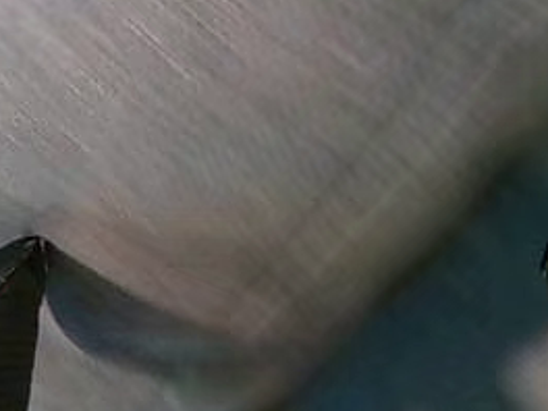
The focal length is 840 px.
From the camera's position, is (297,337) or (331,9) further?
(297,337)

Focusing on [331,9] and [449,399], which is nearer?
[331,9]

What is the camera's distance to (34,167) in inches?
3.90

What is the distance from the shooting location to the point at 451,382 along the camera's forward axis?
0.128 meters

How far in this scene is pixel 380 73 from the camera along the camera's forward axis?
82 mm

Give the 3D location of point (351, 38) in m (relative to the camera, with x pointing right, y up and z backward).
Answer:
(0.007, 0.016, -0.079)

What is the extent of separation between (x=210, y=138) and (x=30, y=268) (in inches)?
1.17

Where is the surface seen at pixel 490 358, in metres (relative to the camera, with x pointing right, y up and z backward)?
(0.031, -0.022, -0.123)

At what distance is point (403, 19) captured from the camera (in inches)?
3.09

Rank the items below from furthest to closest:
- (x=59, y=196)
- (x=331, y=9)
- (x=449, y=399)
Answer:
(x=449, y=399) → (x=59, y=196) → (x=331, y=9)

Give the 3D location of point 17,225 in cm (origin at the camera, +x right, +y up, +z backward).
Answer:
(-3.3, -0.3, -10.5)

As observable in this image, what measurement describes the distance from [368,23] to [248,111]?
0.049ft

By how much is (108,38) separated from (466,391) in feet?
0.252

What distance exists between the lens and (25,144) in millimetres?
98

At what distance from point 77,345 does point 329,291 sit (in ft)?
0.115

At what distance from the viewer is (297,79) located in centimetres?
8.1

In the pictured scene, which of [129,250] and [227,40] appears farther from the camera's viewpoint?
[129,250]

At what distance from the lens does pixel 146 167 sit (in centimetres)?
9.2

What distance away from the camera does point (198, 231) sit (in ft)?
0.315

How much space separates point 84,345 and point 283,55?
0.178 feet

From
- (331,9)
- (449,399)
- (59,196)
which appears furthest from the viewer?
(449,399)

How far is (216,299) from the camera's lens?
4.11 inches
